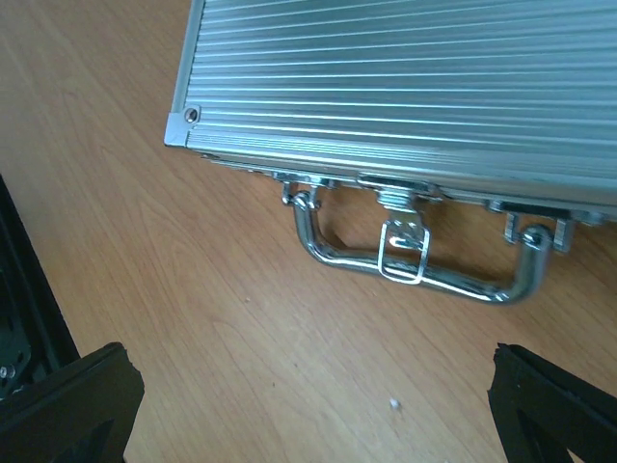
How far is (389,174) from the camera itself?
126mm

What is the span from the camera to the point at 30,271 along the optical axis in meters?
0.336

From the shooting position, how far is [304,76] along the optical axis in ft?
0.454

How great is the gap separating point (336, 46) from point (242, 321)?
15.3 cm

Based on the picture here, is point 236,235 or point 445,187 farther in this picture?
point 236,235

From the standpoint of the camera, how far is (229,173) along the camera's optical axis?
23.1cm

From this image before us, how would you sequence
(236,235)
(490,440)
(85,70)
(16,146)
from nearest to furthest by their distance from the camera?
(490,440) → (236,235) → (85,70) → (16,146)

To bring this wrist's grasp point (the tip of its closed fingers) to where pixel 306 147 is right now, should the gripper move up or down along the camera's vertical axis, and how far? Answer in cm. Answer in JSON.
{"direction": "up", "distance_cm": 6.4}

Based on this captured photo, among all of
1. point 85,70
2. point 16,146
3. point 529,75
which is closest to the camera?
point 529,75

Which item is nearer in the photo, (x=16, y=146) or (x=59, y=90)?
(x=59, y=90)

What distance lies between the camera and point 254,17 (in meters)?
0.149

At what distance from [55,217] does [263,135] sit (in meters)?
0.271

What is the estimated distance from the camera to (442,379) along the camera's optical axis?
0.536ft

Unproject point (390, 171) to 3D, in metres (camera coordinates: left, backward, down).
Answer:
(-0.027, -0.124, -0.019)

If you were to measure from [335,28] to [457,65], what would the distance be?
0.046 m

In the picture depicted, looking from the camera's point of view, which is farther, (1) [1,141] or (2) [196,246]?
(1) [1,141]

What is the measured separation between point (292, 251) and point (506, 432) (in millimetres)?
136

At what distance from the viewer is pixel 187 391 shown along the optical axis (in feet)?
0.769

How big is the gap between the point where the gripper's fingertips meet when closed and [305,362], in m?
0.107

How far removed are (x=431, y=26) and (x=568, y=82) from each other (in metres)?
0.043

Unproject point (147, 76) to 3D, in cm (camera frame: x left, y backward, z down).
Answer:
(12.0, -27.7, -11.4)

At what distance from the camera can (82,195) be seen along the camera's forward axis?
0.306 metres

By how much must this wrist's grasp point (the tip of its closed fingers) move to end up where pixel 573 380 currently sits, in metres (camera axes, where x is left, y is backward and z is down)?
(-0.050, 0.023, -0.005)

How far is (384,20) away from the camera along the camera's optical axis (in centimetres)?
12.4

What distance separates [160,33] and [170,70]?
0.111ft

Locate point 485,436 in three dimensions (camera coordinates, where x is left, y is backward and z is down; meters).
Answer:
(-0.073, -0.154, 0.085)

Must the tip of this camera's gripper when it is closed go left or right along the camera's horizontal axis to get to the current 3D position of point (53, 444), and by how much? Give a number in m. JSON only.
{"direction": "left", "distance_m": 0.045}
